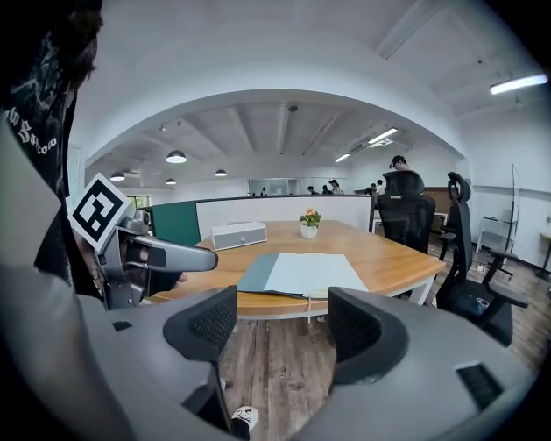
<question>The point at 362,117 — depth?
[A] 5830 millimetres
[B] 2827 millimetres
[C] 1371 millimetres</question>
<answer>[B]</answer>
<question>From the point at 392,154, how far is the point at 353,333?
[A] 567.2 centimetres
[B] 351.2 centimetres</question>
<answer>[A]</answer>
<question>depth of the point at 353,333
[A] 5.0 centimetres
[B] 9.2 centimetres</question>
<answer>[A]</answer>
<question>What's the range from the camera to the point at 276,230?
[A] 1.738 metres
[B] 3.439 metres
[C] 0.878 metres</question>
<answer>[C]</answer>
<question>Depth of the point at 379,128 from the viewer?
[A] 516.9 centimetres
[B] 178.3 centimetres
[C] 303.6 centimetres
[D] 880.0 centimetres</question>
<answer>[C]</answer>
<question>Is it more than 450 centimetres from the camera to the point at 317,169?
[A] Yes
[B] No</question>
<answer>[A]</answer>
